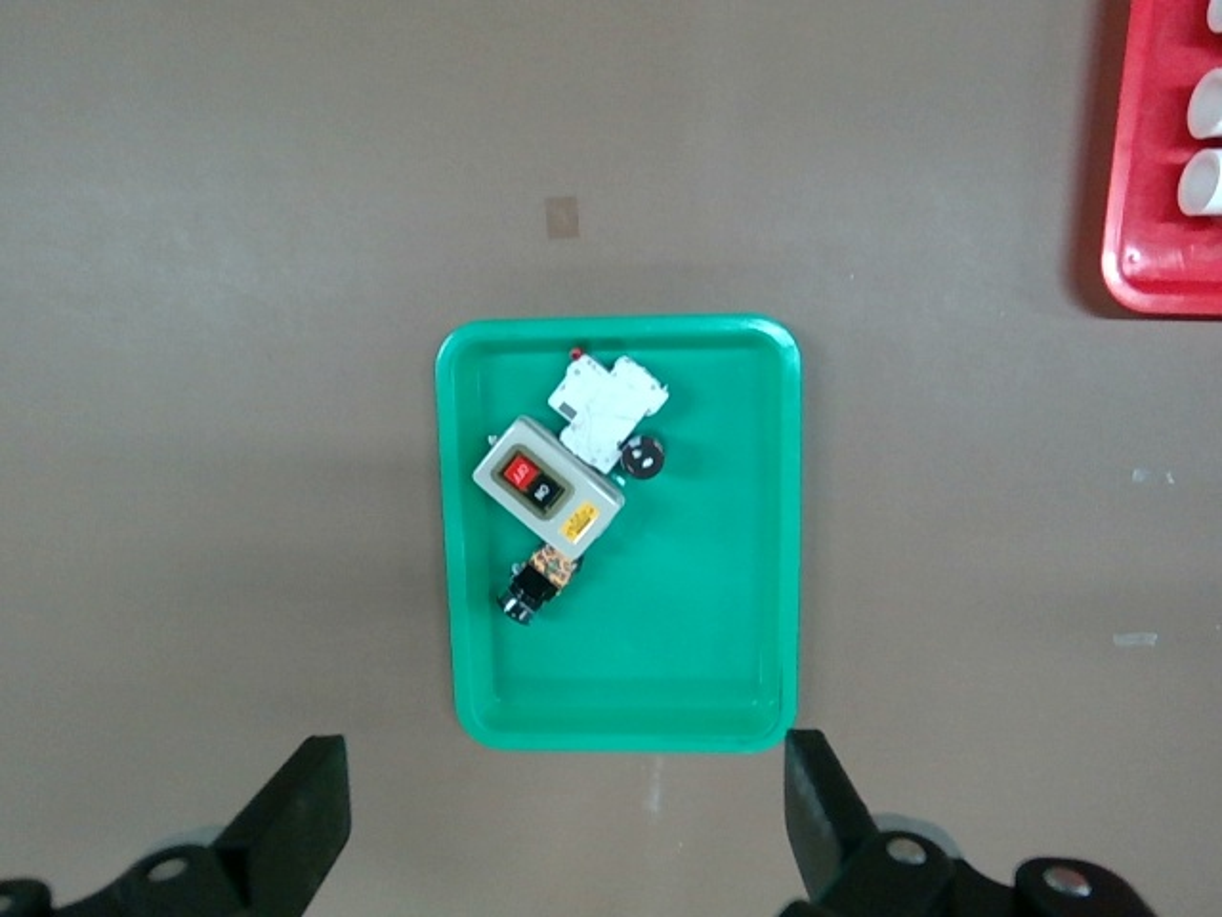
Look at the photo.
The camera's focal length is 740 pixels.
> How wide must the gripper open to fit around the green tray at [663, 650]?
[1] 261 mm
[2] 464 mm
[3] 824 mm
[1] 261 mm
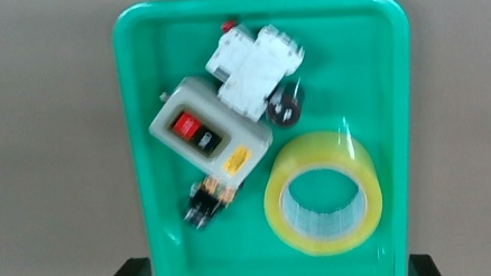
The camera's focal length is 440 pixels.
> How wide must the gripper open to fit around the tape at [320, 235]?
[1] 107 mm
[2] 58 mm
[1] 107 mm
